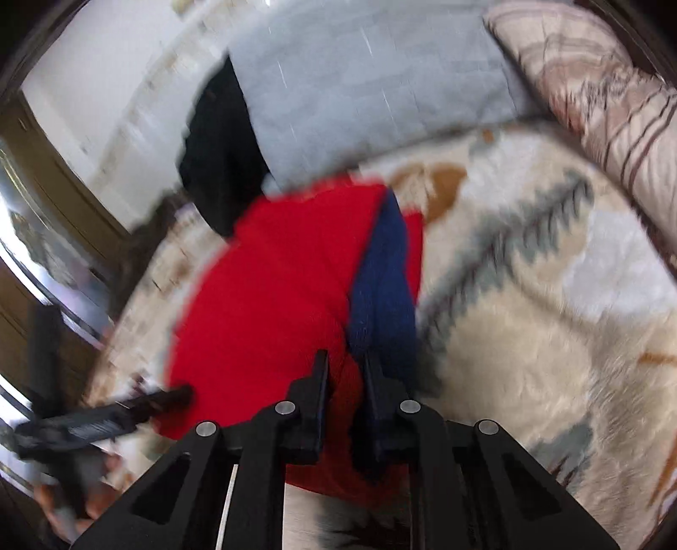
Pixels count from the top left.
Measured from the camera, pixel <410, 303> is 15 cm away.
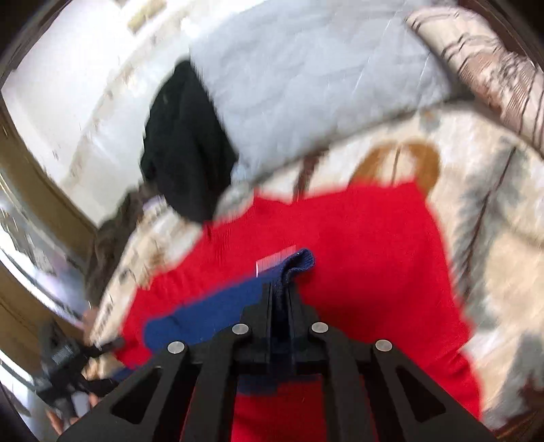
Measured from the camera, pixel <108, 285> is 55 cm away.
